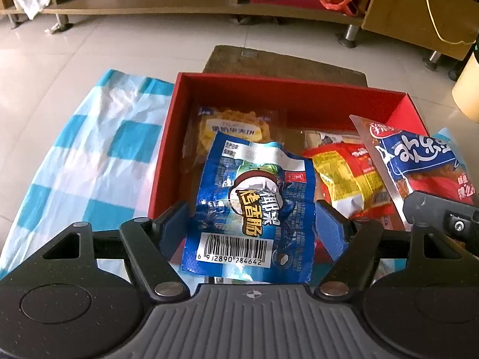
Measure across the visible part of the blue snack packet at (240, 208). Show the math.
Actual span: about 6.4 cm
Endpoints: (196, 201), (314, 222)
Apparent span = sqrt((314 - 196)^2 + (222 - 201)^2) = 120 px
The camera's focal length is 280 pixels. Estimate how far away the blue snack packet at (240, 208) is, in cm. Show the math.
Distance = focal length * actual span / apparent span = 280 * 6.4 / 120 = 14.9 cm
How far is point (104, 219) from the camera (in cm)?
24.9
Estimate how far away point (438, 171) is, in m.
0.14
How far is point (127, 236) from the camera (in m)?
0.09
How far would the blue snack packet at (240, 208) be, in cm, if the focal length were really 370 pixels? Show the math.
Distance = focal length * actual span / apparent span = 370 * 6.4 / 120 = 19.7 cm
